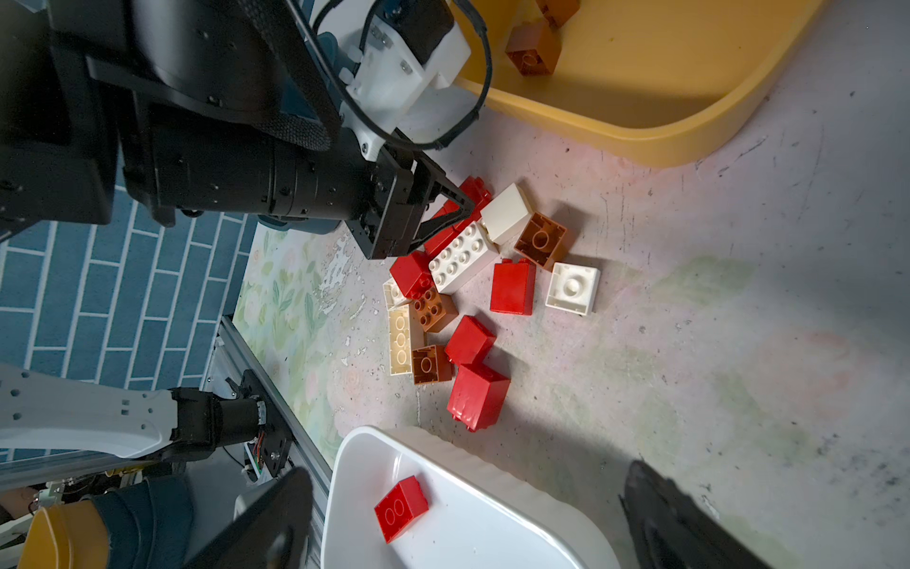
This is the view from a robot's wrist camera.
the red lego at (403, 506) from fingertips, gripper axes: Left by 5 cm, down by 21 cm and forward by 12 cm.
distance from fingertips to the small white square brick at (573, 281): 17 cm.
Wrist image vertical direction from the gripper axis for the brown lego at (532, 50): Up.
